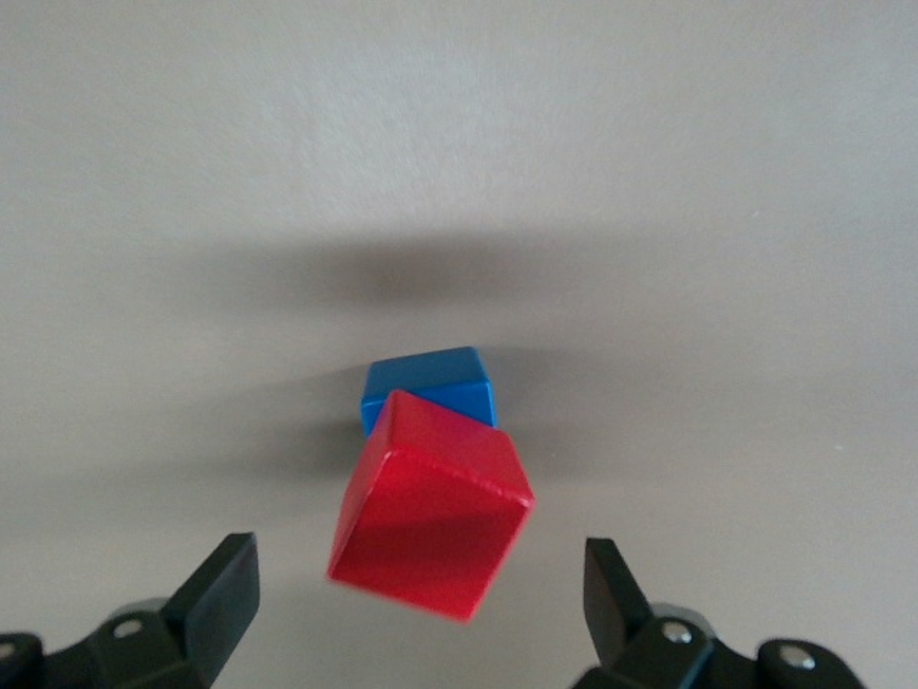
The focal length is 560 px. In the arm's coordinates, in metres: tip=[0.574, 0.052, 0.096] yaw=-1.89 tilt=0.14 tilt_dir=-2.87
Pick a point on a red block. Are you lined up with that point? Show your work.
Red block: at (429, 505)
Going straight down, the gripper lands at: (425, 541)
Error right in the image ≈ 0.002 m
Error up in the image ≈ 0.011 m
Image right, in the arm's axes = (cos(yaw), sin(yaw)) = (cos(-1.89), sin(-1.89)) = (-0.314, -0.949)
Image up, in the arm's axes = (-sin(yaw), cos(yaw)) = (0.949, -0.314)
Move = error right × image right + error up × image up = 0.002 × (-0.314, -0.949) + 0.011 × (0.949, -0.314) = (0.010, -0.005) m
Goal = tip + move = (0.574, 0.052) + (0.010, -0.005) = (0.584, 0.047) m
Length of the move = √(0.010² + (-0.005)²) = 0.011 m
Lined up (within 0.02 m)? 0.011 < 0.02, so yes
